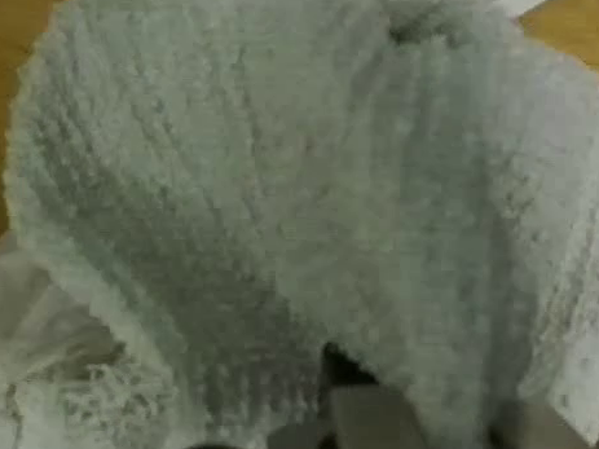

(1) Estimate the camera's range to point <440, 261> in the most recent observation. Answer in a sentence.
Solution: The depth of point <440, 261> in the most recent observation is 13.8 cm.
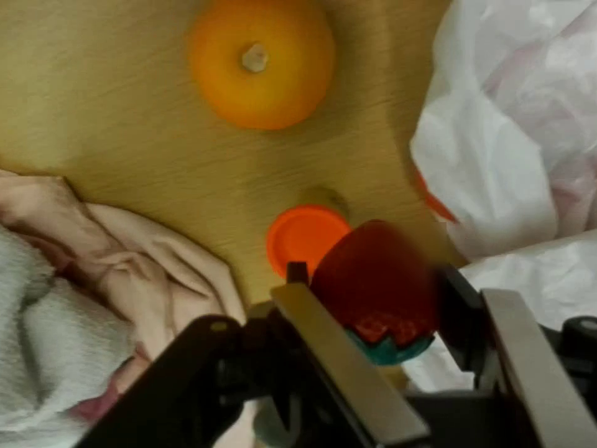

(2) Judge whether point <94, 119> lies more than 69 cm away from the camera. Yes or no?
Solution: no
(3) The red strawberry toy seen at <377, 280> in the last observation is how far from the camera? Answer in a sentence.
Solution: Measured from the camera, the red strawberry toy seen at <377, 280> in the last observation is 14.3 cm away.
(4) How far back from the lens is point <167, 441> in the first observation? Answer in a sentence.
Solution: Judging by eye, point <167, 441> in the first observation is 15.4 cm from the camera.
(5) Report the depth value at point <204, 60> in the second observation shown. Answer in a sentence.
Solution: The z-distance from the camera to point <204, 60> in the second observation shown is 22.8 cm.
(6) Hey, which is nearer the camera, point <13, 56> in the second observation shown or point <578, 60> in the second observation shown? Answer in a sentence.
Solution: Out of point <13, 56> in the second observation shown and point <578, 60> in the second observation shown, closest to the camera is point <578, 60> in the second observation shown.
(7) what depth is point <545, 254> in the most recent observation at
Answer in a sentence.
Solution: The camera is separated from point <545, 254> in the most recent observation by 22.2 cm.
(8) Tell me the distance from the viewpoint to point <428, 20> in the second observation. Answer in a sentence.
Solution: Relative to the camera, point <428, 20> in the second observation sits at a depth of 25.1 cm.
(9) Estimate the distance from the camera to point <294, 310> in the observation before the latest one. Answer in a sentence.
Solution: Point <294, 310> in the observation before the latest one is at a depth of 14.6 cm.
